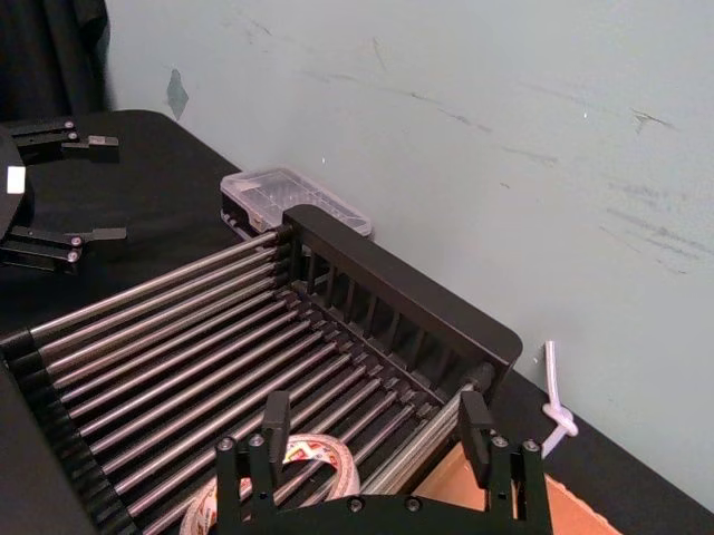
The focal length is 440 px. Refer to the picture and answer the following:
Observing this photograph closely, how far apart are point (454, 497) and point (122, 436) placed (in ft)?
0.71

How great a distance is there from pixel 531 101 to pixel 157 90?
2.180 feet

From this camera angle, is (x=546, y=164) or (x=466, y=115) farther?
(x=466, y=115)

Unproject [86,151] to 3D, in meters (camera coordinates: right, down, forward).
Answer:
(-0.189, -0.085, 0.300)

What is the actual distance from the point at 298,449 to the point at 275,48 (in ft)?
1.39

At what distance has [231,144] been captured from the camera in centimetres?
62.2

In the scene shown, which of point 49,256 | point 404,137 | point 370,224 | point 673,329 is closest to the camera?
point 49,256

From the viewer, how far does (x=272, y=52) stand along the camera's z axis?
0.49 metres

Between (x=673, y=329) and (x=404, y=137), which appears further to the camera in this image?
(x=404, y=137)

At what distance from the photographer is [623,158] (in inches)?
10.86

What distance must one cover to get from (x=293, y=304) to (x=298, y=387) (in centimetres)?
9.1

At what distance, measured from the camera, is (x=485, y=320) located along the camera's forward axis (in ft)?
0.97

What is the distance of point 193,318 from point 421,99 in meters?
0.26

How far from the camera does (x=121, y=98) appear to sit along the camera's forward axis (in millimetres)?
879

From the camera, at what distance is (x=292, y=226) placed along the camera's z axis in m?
0.37

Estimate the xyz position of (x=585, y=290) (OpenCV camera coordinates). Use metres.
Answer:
(0.166, 0.012, 0.323)

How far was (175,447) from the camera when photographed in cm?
27.2

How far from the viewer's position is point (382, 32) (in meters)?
0.38

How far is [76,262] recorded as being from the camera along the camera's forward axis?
0.832ft

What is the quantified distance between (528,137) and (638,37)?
85 mm

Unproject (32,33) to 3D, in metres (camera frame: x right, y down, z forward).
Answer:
(-0.553, -0.407, 0.738)

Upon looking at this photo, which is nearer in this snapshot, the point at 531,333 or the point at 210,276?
the point at 210,276

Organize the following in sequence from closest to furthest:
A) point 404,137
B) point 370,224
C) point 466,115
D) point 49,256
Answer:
1. point 49,256
2. point 466,115
3. point 404,137
4. point 370,224
